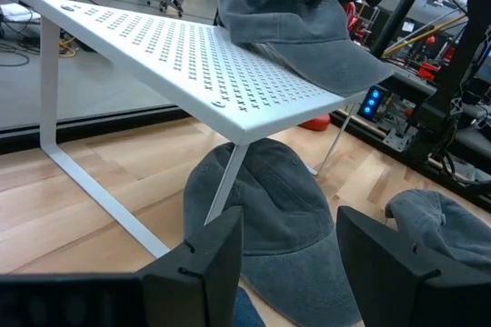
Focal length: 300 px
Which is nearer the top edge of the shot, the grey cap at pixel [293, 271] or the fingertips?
the fingertips
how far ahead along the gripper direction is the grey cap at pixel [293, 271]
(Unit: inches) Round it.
4
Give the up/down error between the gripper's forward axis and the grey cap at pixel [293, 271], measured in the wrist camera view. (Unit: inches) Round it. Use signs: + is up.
-5
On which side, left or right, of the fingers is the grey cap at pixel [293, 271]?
right
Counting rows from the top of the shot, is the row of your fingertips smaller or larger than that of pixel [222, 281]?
smaller
